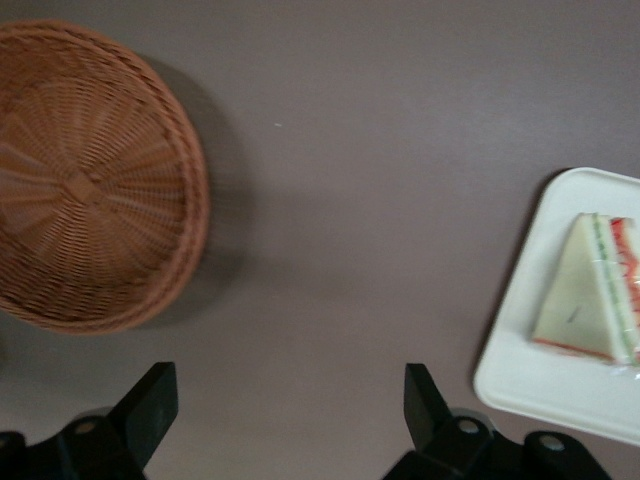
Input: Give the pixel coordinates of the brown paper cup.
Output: This image doesn't seem to have a brown paper cup in it.
Input: Depth to the cream tray, please. Measure in centimeters.
Output: Depth: 41.4 centimeters.
Input: Depth of the reddish-brown woven basket located at <85, 181> from the viewer in centimeters?
Output: I'd say 40.1 centimeters.
